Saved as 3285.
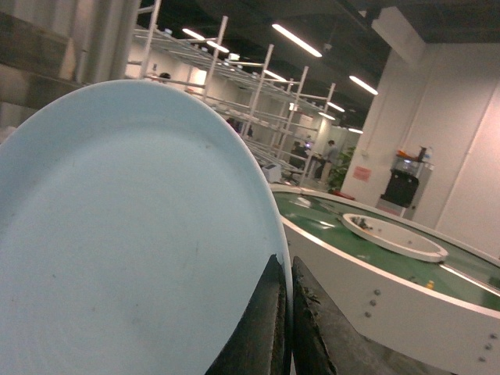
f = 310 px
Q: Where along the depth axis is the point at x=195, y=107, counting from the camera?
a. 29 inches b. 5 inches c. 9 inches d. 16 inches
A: b
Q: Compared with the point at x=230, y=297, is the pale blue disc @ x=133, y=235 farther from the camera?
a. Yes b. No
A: a
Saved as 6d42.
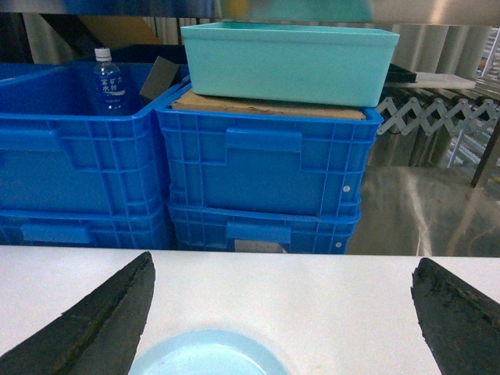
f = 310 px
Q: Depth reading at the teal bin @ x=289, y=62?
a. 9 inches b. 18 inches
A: b
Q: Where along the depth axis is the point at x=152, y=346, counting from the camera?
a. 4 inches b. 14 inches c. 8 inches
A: b
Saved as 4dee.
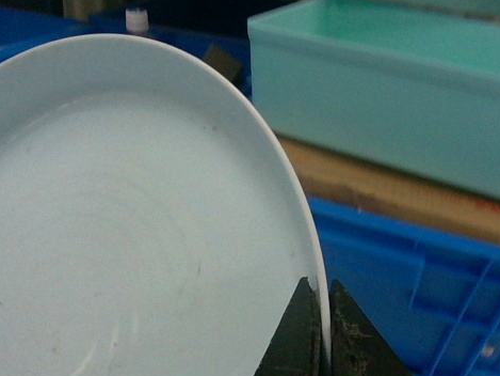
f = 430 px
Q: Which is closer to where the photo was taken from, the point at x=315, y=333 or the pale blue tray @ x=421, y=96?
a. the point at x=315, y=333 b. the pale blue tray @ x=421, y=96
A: a
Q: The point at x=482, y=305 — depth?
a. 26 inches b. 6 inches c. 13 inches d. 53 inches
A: c
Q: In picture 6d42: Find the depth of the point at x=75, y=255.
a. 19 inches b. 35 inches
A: a
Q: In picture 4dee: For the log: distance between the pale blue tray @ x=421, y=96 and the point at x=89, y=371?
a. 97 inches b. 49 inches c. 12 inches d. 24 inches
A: c
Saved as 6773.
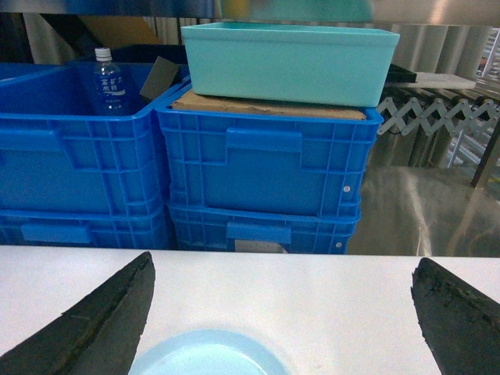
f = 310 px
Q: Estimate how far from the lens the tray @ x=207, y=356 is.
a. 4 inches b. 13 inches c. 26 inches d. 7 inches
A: b
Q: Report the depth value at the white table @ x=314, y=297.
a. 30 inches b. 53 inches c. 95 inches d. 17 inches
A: d
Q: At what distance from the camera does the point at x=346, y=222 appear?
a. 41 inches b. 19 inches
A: b
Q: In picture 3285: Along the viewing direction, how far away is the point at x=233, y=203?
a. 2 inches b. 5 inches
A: b
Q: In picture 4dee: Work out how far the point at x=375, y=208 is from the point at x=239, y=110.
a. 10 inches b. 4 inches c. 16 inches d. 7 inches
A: a
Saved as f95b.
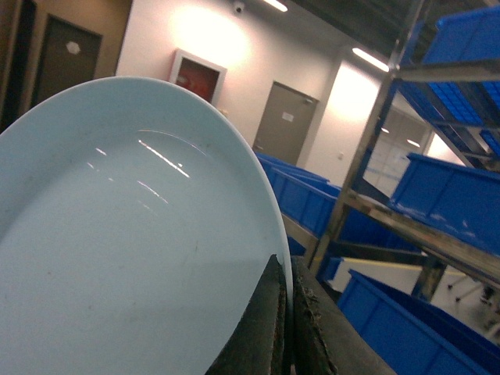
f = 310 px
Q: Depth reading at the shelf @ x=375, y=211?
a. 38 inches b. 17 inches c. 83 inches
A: a
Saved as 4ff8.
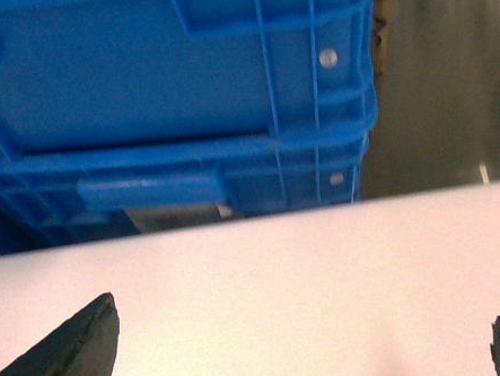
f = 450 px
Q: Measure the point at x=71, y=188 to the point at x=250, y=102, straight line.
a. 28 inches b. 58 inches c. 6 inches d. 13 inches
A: c
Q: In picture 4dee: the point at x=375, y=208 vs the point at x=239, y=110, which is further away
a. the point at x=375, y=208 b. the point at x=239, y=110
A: a
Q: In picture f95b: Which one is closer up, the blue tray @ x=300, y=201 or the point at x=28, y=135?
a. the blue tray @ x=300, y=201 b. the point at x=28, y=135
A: b
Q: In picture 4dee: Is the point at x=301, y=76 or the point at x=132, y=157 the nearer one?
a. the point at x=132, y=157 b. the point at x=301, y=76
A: a
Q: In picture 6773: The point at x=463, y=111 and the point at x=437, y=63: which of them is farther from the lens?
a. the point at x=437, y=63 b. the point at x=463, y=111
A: a
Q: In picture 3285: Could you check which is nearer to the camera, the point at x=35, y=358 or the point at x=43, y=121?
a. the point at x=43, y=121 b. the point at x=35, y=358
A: b
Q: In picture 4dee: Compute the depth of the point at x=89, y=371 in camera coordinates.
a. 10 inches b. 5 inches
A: b
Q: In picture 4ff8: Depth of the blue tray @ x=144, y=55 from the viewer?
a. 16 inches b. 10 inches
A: b
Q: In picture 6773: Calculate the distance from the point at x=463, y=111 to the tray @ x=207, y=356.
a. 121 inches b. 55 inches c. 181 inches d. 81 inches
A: b
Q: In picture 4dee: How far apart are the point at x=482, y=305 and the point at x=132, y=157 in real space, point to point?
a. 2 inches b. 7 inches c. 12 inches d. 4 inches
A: c
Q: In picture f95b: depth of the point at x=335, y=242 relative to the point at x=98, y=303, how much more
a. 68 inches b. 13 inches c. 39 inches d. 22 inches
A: c
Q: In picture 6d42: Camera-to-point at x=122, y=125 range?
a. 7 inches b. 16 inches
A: b
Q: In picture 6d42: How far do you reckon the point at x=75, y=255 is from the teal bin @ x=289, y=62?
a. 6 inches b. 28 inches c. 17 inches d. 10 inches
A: c
